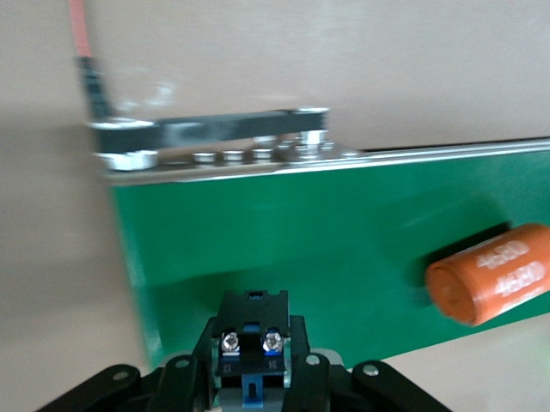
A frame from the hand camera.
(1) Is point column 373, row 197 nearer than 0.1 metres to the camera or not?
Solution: No.
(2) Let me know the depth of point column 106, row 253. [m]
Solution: 0.226
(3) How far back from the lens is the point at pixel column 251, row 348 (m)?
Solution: 0.117
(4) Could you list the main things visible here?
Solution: Green panel, orange cylinder, dark bar with metal fittings, reddish cable, black gripper
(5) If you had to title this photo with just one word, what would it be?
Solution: Workbench
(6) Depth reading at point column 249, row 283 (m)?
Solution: 0.187
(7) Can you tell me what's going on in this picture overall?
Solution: A black gripper with two shiny screws reaches in from the bottom of the view, over a pale surface. In front of it is a green panel with a metal edge, and an orange cylinder with white printed numbers lies on the panel. A dark bar with metal fittings and a reddish cable sits along the panel's upper left edge.
